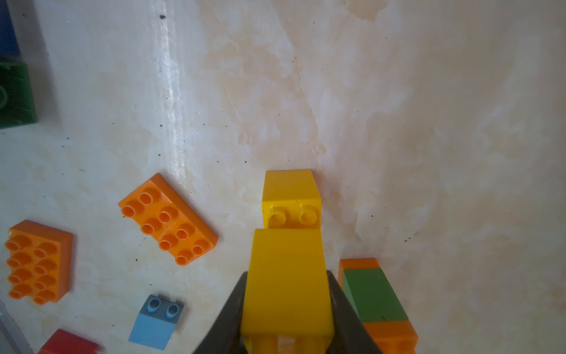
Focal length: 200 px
Question: Would the green brick @ (368, 290) be in the half of this photo touching the neighbouring image if the neighbour went on the left?
Answer: No

Question: Taking horizontal pixel position as a number rising toward the right, does the yellow lego brick @ (291, 197) score lower than the blue brick @ (156, 321)?
Answer: No

Question: For an observer way out past the yellow lego brick @ (291, 197) and the blue brick @ (156, 321), facing the camera, which would be the background object, the blue brick @ (156, 321) or the yellow lego brick @ (291, 197)?
Answer: The yellow lego brick

Question: To set a cup at the far right of the pair in the image, next to which object should it go, the green brick @ (368, 290) or the orange brick @ (154, 204)?
Answer: The green brick

Question: With equal real widths, which would appear wider in the image: the yellow lego brick @ (291, 197) or the blue brick @ (156, 321)?
Answer: The yellow lego brick

